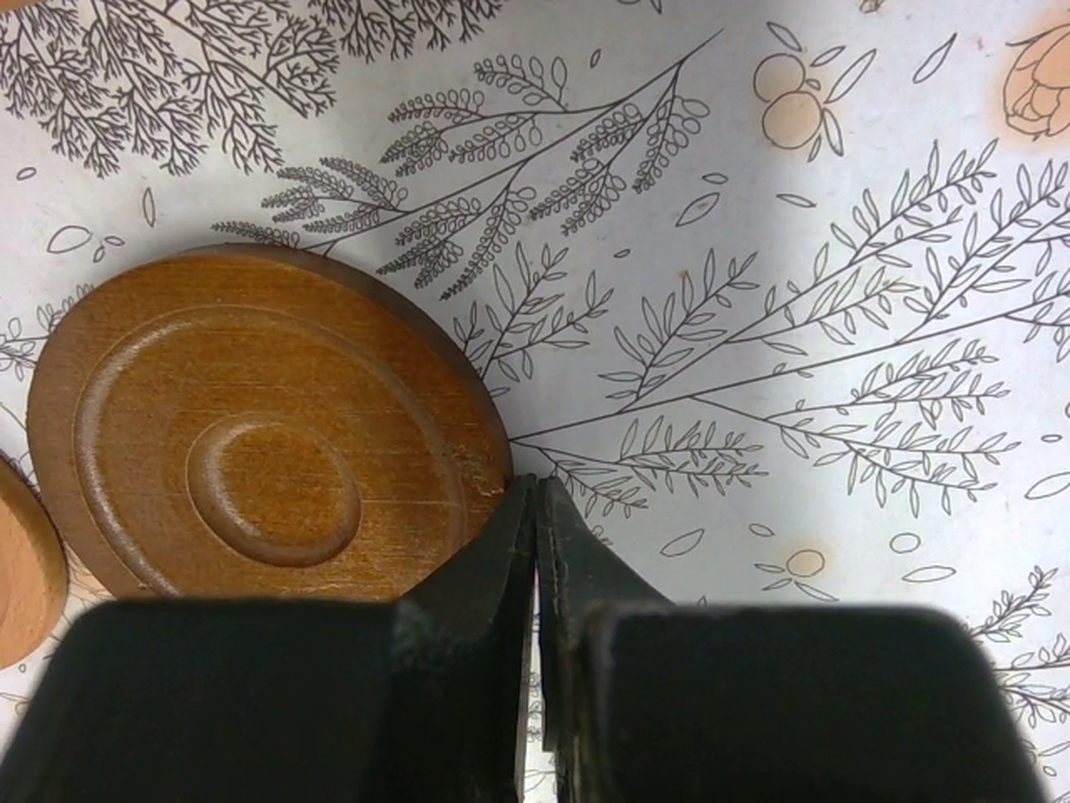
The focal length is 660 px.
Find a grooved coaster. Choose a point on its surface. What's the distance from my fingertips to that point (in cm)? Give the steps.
Where the fingertips would meet: at (537, 491), depth: about 14.9 cm
Grooved coaster: at (258, 425), depth: about 14.2 cm
Forward = object depth - fingertip depth = 14.2 - 14.9 = -0.7 cm
Right of the fingertips: about -6.1 cm
Down from the fingertips: about -1.5 cm
Straight-line distance = sqrt(forward^2 + right^2 + down^2) = sqrt((-0.7)^2 + (-6.1)^2 + (-1.5)^2) = 6.3 cm
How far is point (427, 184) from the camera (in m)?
0.126
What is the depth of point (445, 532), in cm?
14.7
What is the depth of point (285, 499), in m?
0.150
